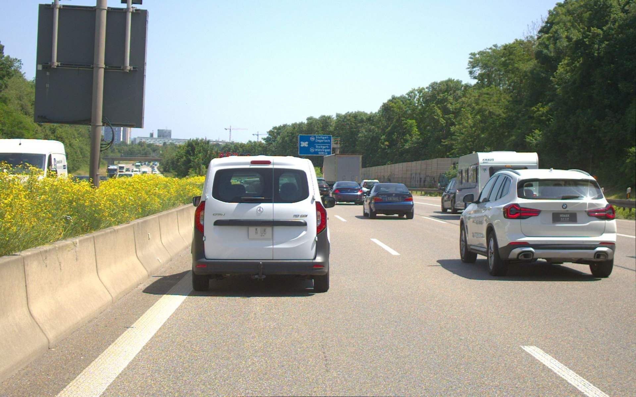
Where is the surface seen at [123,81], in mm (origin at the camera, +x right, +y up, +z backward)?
(-3247, 1902, -19144)

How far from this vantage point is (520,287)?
15895 millimetres

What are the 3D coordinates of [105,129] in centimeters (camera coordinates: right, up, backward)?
(-350, 108, -1892)

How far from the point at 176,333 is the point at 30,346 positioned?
2179 millimetres

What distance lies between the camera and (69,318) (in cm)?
1057

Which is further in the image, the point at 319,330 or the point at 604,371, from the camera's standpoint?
the point at 319,330

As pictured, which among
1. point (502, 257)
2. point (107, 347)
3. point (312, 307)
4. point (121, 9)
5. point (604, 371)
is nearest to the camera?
point (604, 371)

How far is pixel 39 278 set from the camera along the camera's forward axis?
9986 millimetres

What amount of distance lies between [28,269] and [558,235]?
9130 mm

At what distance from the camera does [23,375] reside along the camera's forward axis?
8.49 meters

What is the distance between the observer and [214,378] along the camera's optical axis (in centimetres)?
862

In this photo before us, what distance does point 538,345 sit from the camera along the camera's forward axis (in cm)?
1039

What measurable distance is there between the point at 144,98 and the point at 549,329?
385 inches

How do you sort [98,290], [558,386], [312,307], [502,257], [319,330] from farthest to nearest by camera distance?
[502,257], [312,307], [98,290], [319,330], [558,386]

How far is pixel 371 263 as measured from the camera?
2013cm

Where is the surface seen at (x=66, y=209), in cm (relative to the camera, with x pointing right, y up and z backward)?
(-268, -16, -1218)

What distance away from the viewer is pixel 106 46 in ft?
61.8

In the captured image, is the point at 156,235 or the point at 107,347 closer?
the point at 107,347

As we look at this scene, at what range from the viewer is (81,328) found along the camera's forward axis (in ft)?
35.6

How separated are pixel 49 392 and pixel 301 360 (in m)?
2.35

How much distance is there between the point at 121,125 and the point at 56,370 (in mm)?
10633

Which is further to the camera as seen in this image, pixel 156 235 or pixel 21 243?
pixel 156 235

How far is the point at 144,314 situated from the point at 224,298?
6.06ft
